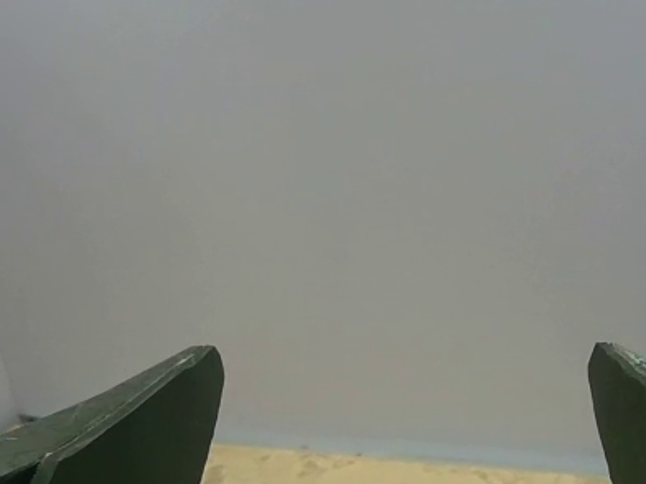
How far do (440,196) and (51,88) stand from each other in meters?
0.549

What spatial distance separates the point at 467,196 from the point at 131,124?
454 mm

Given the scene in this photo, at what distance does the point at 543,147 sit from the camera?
706 millimetres

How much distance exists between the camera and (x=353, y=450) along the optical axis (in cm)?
86.3

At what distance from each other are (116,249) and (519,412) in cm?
59.9

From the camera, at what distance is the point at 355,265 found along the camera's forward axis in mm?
825

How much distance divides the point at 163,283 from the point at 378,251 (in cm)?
32.2

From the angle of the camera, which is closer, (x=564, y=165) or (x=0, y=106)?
(x=564, y=165)

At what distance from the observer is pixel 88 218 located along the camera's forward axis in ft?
3.157

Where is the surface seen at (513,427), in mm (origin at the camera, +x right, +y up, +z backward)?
(242, -237, -794)

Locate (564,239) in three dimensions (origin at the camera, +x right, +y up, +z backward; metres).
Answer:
(0.277, 0.003, -0.719)

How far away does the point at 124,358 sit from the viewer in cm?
100.2

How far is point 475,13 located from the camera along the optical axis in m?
0.702

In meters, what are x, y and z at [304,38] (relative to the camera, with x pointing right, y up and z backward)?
(-0.020, 0.237, -0.781)

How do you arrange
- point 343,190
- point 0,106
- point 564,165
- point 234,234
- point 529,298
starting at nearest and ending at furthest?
point 564,165
point 529,298
point 343,190
point 234,234
point 0,106

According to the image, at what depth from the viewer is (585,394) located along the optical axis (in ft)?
2.457

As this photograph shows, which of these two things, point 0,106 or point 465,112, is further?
point 0,106

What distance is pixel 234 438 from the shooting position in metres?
0.946

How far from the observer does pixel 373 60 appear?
29.79 inches

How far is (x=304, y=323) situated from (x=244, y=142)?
0.807 ft

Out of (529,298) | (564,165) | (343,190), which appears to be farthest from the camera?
(343,190)

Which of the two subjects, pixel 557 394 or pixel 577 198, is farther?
pixel 557 394

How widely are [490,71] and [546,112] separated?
77 mm
